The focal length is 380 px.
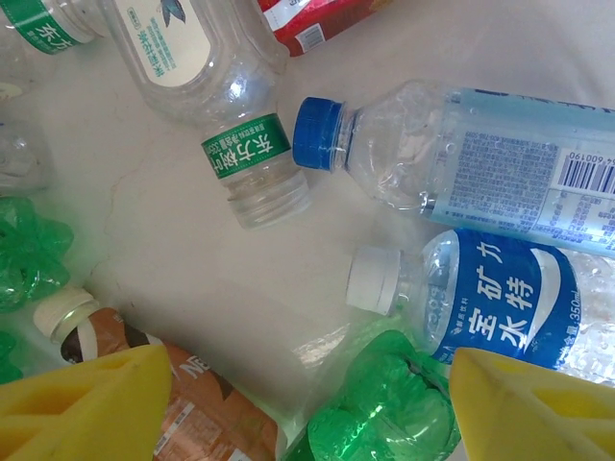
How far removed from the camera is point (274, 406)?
243mm

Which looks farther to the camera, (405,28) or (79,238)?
(79,238)

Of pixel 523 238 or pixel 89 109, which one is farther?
pixel 89 109

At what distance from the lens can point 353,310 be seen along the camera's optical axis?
22.1 cm

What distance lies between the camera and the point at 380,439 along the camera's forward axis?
0.576ft

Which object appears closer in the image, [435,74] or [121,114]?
[435,74]

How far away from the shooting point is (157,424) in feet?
0.288

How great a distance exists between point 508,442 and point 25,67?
0.256 meters

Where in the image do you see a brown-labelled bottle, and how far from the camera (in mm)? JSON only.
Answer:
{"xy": [202, 408], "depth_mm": 194}

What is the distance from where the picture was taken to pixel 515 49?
181 millimetres

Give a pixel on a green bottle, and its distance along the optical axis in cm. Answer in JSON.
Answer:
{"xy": [384, 408], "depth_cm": 17.6}

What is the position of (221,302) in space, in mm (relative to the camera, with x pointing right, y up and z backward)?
(-52, -44, -234)

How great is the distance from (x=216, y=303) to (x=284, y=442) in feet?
0.301

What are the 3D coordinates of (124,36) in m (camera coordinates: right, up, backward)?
(-0.075, 0.081, -0.155)

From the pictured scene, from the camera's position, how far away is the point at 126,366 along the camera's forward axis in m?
0.078

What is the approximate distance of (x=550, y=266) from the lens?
0.149 m

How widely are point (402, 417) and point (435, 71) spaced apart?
0.168m

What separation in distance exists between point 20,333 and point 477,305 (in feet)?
0.968

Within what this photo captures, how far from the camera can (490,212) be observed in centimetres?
14.6
